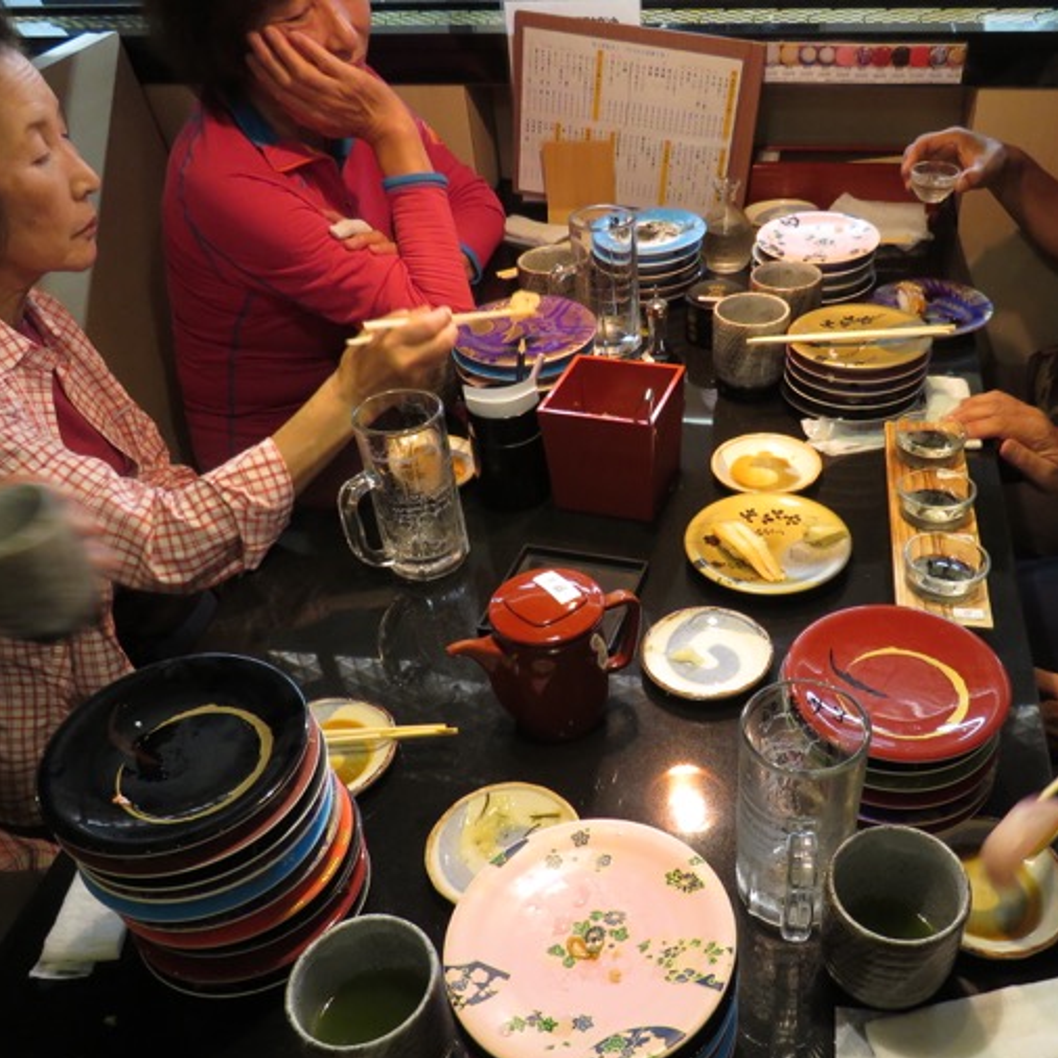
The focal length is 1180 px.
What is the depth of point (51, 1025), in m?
0.644
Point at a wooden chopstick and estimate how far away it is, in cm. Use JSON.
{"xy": [854, 335], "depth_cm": 107.6}
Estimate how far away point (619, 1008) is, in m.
0.557
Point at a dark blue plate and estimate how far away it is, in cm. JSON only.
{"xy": [172, 755], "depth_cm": 64.6}
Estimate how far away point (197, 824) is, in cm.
59.0
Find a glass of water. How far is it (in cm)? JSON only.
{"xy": [795, 797], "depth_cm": 64.6}
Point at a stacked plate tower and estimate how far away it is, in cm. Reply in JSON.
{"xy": [594, 996], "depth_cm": 56.4}
